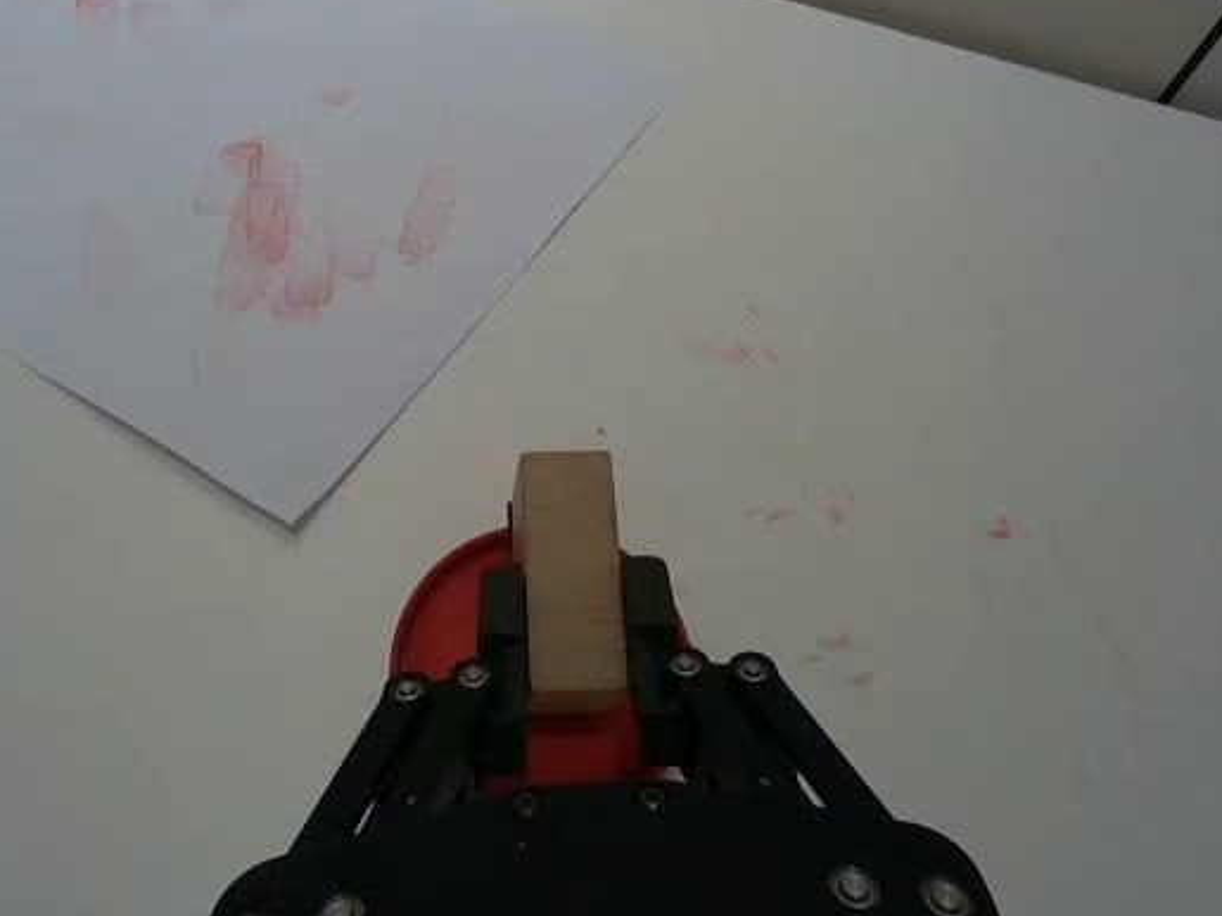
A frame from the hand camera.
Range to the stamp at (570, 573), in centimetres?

The camera is separated from the stamp at (570, 573) by 16.5 cm.

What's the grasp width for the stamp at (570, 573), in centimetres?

From the image, the width of the stamp at (570, 573) is estimated at 1.7 cm.

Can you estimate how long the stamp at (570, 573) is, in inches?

At its longest, the stamp at (570, 573) measures roughly 1.8 in.

